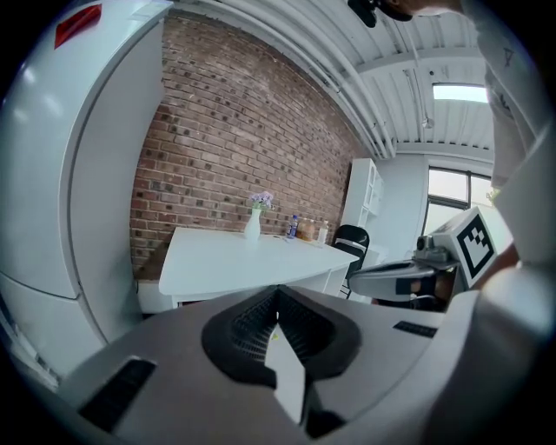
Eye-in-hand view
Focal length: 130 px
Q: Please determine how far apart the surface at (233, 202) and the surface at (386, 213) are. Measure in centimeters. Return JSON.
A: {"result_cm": 278.2}
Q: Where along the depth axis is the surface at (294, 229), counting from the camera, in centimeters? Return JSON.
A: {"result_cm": 113.7}
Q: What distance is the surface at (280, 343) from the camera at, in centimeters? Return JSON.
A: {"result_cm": 87.7}
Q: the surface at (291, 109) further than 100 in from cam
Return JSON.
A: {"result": false}
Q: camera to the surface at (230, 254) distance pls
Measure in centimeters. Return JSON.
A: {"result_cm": 55.2}
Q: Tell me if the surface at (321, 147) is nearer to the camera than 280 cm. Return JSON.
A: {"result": true}
